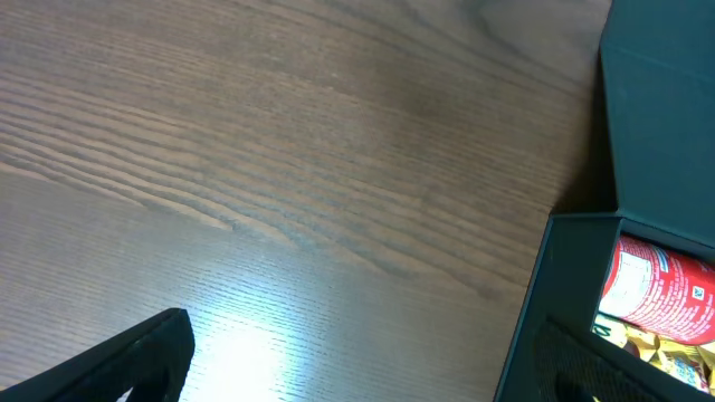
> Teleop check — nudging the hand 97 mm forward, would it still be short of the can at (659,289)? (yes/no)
Yes
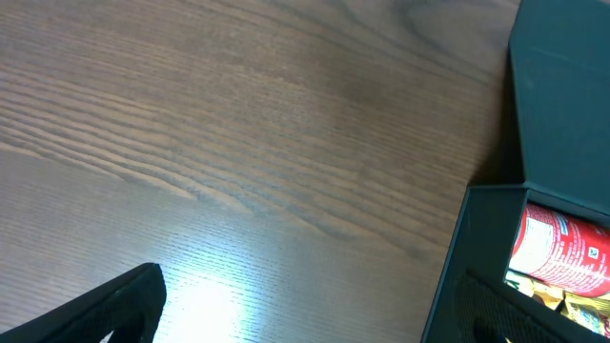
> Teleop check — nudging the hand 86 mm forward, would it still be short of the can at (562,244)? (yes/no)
Yes
